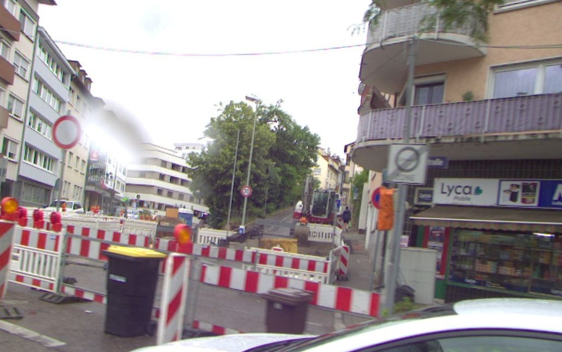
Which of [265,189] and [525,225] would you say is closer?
[525,225]

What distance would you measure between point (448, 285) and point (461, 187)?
2585 millimetres

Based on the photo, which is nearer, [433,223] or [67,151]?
[67,151]

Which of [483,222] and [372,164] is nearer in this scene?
[483,222]

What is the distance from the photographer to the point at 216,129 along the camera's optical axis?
41.0 metres

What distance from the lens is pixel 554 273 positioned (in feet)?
44.1

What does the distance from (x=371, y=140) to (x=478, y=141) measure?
3142 mm

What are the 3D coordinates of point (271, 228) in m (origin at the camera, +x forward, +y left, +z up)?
(38.54, 0.73, -3.61)

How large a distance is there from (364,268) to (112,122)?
207ft

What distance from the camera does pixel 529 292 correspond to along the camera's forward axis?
44.8 feet

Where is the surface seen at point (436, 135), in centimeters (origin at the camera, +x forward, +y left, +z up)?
(1449, -400, 96)

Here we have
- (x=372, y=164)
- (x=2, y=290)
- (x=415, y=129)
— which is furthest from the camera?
(x=372, y=164)

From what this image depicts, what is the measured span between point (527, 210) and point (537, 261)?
123 cm

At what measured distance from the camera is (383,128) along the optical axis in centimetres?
1563

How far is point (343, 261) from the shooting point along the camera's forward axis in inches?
763

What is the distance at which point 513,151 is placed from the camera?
45.0 ft

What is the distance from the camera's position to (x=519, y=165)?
1435 centimetres

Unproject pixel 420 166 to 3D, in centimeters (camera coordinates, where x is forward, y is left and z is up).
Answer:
(826, -205, 12)

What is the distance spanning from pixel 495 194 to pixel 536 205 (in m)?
1.01

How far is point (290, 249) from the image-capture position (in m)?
23.2

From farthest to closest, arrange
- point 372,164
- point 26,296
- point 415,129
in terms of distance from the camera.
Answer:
point 372,164 → point 415,129 → point 26,296

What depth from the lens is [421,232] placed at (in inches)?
638

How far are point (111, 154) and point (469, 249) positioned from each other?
69282mm
